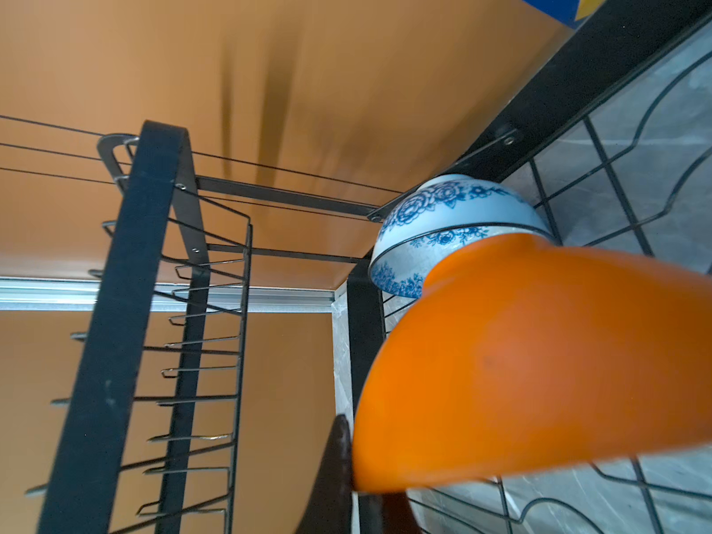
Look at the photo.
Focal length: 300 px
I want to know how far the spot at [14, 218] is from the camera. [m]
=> 0.361m
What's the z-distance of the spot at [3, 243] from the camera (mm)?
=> 410mm
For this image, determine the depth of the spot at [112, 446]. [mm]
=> 96mm
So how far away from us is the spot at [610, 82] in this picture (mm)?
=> 153mm
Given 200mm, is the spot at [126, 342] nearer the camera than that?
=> yes
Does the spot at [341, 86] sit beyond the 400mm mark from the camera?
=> no
